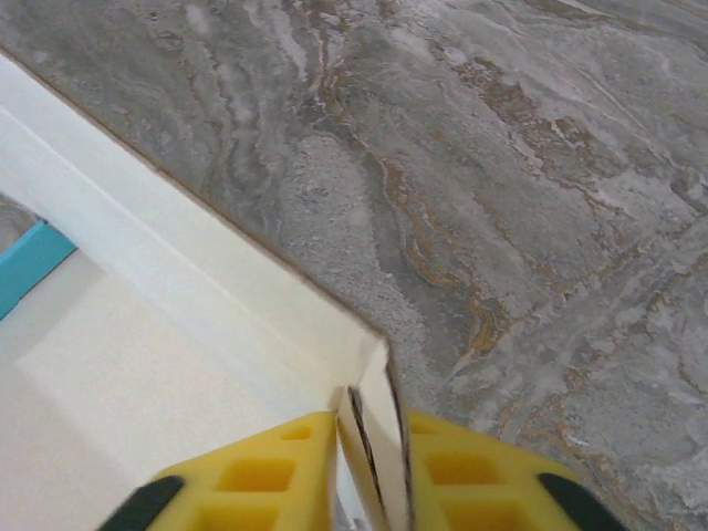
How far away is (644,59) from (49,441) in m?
0.415

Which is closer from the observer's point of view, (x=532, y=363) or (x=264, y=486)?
(x=264, y=486)

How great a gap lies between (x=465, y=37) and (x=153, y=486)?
318mm

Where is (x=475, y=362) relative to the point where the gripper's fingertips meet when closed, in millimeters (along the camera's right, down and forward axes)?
(60, 14, 127)

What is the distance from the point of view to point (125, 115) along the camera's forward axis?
11.22 inches

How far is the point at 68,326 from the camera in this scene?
0.229 m

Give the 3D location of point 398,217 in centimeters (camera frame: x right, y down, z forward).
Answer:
(2.5, -2.8, 25.0)

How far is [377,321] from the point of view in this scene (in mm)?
230

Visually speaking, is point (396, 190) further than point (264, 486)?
Yes

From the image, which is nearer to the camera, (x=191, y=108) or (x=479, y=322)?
(x=479, y=322)

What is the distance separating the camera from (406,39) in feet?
0.972

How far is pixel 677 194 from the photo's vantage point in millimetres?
247

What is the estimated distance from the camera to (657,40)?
11.26 inches

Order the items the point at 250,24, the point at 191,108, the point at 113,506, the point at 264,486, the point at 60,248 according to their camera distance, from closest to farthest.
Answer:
the point at 264,486 → the point at 113,506 → the point at 60,248 → the point at 191,108 → the point at 250,24

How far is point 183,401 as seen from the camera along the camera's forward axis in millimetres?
216

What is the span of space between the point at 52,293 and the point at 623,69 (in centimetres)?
37.3

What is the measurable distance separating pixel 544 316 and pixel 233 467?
0.198 meters

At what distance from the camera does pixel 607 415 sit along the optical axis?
0.686 feet

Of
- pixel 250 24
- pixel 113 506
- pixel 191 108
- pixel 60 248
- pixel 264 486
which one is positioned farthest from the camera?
pixel 250 24

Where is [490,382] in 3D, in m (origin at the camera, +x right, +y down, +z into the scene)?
(0.068, 0.059, 0.217)

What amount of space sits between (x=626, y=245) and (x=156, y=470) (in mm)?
272

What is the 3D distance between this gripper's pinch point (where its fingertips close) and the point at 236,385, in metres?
0.139

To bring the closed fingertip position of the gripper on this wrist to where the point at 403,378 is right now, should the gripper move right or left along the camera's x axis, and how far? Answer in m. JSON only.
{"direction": "right", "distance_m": 0.023}

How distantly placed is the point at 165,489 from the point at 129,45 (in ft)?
1.107

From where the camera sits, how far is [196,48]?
30.3cm

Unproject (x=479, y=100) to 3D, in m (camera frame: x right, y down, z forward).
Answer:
(0.080, -0.107, 0.276)

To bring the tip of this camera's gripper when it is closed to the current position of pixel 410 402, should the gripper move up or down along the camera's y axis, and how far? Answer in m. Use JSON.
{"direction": "down", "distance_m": 0.033}
